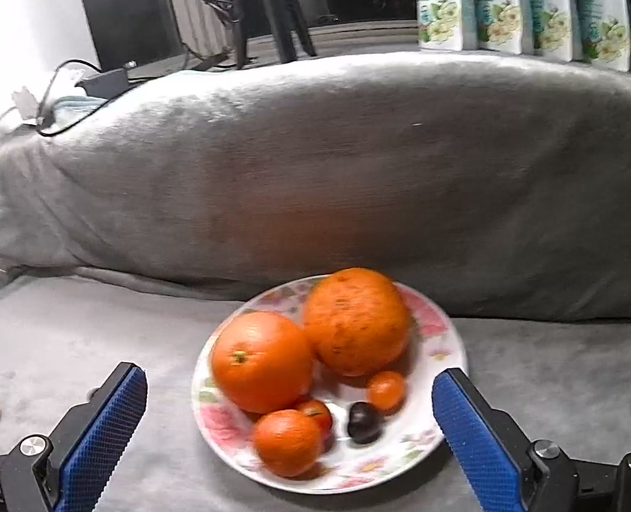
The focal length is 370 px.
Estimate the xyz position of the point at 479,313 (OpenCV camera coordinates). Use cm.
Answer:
(13.2, 4.5, 27.8)

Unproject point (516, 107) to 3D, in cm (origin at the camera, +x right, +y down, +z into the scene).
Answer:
(12.2, -8.9, 18.9)

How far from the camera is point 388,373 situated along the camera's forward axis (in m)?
0.229

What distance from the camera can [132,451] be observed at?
0.219 m

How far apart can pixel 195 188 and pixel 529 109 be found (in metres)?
0.239

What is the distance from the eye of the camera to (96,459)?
67 mm

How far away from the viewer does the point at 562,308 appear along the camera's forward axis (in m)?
0.249

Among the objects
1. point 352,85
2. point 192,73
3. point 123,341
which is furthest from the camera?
point 123,341

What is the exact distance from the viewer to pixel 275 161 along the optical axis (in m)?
0.248

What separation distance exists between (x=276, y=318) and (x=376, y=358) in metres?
0.068

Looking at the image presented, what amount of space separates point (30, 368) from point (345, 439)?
1.070 ft

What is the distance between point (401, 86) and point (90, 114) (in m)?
0.283

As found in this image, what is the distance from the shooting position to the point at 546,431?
189mm

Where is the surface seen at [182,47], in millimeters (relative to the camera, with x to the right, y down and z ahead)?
(-367, -601, 900)

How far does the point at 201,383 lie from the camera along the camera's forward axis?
236 mm

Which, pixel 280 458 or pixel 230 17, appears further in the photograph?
pixel 230 17

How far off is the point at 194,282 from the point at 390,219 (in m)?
0.210

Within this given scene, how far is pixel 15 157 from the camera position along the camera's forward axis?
34.6 cm

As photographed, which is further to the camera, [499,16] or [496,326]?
[499,16]

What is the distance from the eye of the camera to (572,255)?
0.741 ft

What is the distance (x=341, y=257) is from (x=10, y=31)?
64.1 centimetres

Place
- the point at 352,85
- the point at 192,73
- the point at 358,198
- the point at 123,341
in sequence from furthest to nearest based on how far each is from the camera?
1. the point at 123,341
2. the point at 192,73
3. the point at 358,198
4. the point at 352,85
